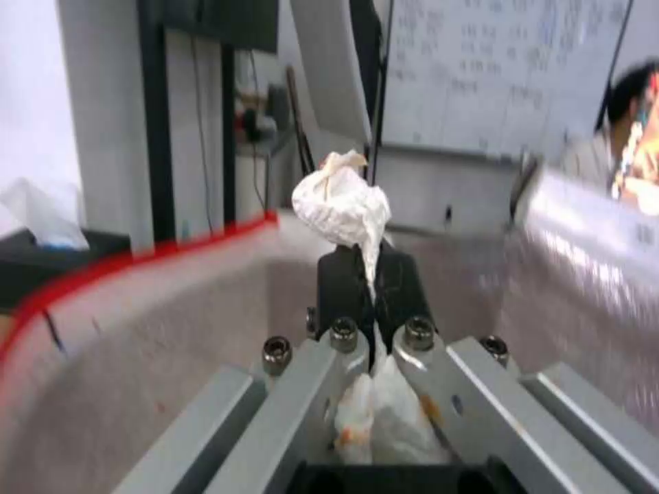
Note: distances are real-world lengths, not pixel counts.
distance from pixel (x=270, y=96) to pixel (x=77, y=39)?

Roughly 177.3 cm in a straight line.

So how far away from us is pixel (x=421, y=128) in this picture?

It's about 256.6 cm away.

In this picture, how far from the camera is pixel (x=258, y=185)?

176.6 cm.

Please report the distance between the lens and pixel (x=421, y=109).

I'd say 253.2 cm.

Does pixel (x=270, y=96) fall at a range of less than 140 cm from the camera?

no

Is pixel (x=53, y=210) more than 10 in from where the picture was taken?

yes

